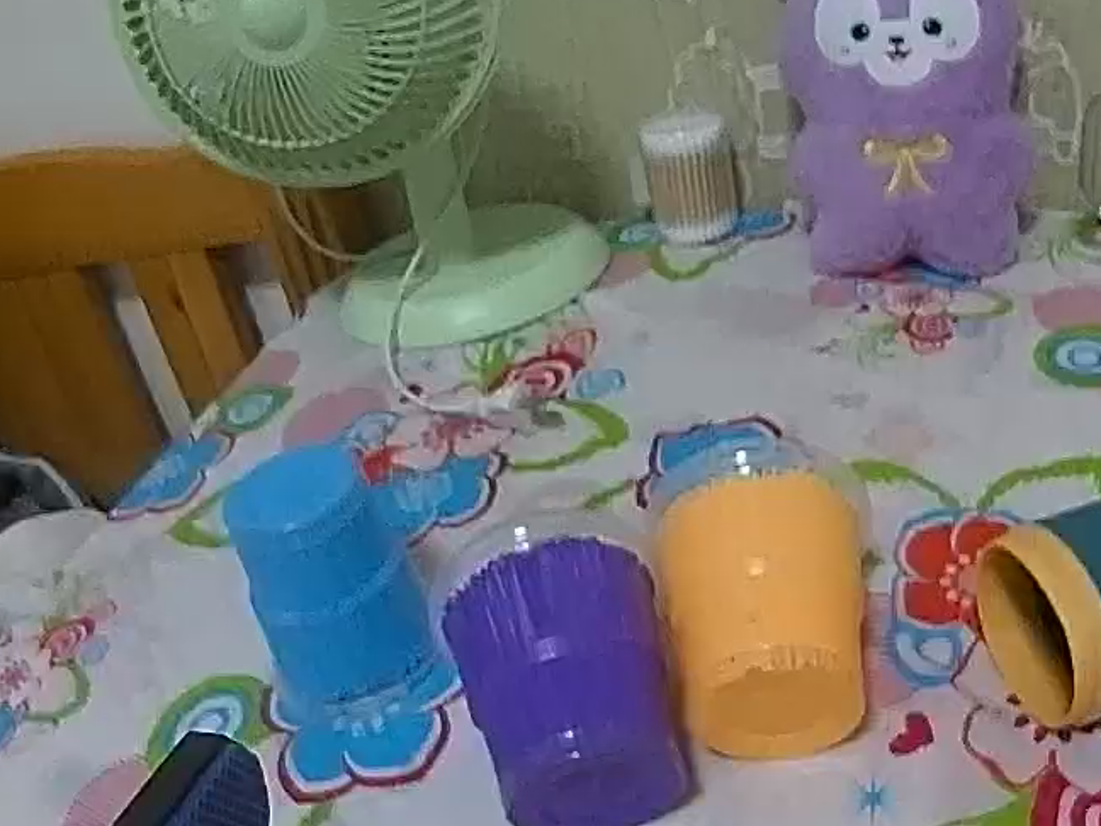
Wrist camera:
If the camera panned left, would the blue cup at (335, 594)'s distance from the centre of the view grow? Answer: no
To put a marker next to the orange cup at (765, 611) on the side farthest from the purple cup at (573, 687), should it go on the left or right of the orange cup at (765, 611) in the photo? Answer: right
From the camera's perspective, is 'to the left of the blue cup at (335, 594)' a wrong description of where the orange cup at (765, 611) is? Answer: yes
